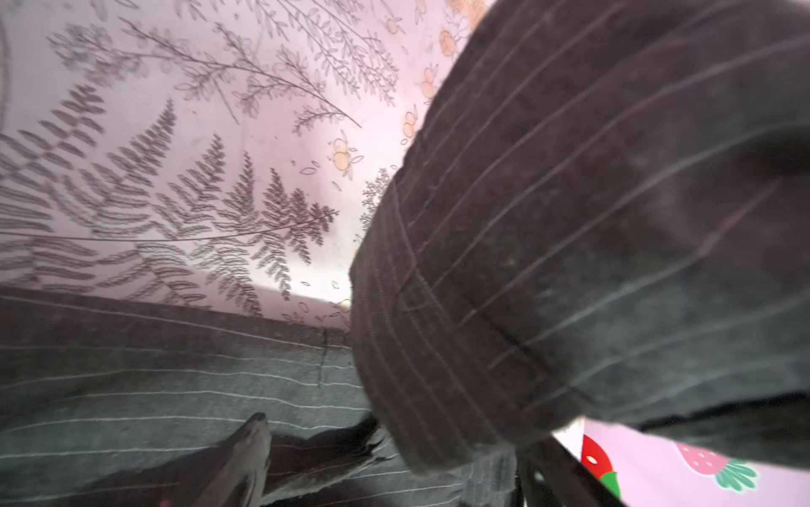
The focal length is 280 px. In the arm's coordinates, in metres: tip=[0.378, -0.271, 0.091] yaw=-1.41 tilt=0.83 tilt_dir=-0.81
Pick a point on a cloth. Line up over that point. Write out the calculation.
Cloth: pixel (130, 382)
Spot straight below the gripper: (306, 373)
Error right in the picture ≈ -0.064 m
Error up in the picture ≈ 0.011 m, after correcting for the viewing angle (in raw pixels, the point is below the landing spot)
Picture right, in the arm's axes = (cos(yaw), sin(yaw)) = (cos(-1.41), sin(-1.41)) = (0.160, -0.987)
Picture up, in the arm's axes = (-sin(yaw), cos(yaw)) = (0.987, 0.160)
Move = error right × picture right + error up × picture up = -0.064 × (0.160, -0.987) + 0.011 × (0.987, 0.160) = (0.001, 0.065) m
New position = tip + move = (0.378, -0.271) + (0.001, 0.065) = (0.379, -0.206) m
Length of the move = √(0.001² + 0.065²) = 0.065 m
Lined up already (within 0.02 m)? 0.065 ≥ 0.02, so no
